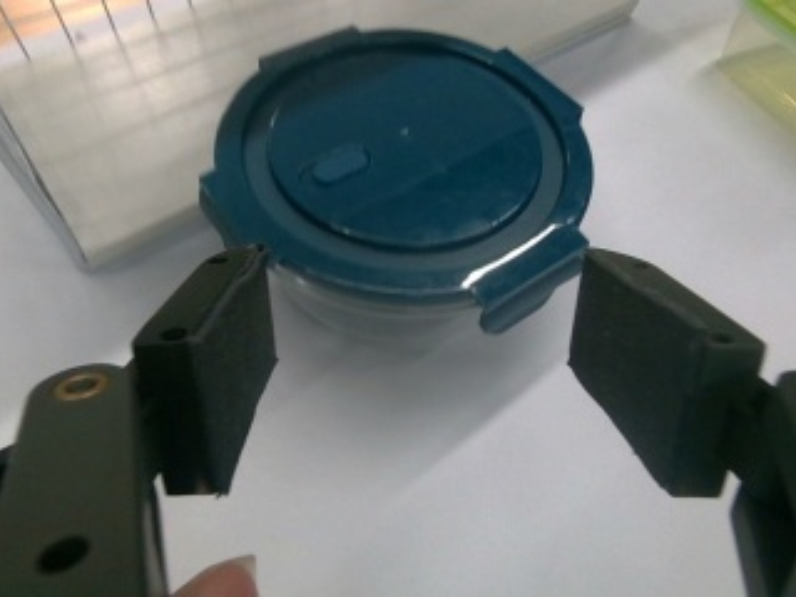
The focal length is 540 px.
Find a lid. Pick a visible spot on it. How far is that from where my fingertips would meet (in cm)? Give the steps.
Where the fingertips would meet: at (412, 275), depth: about 10.8 cm
Lid: at (404, 172), depth: about 20.1 cm
Ahead = object depth - fingertip depth = 20.1 - 10.8 = 9.3 cm
Right of the fingertips: about 0.1 cm
Down from the fingertips: about -4.2 cm
Distance = sqrt(ahead^2 + right^2 + down^2) = sqrt(9.3^2 + 0.1^2 + (-4.2)^2) = 10.2 cm
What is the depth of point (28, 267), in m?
0.249
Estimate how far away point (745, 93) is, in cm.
34.9
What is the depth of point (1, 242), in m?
0.256
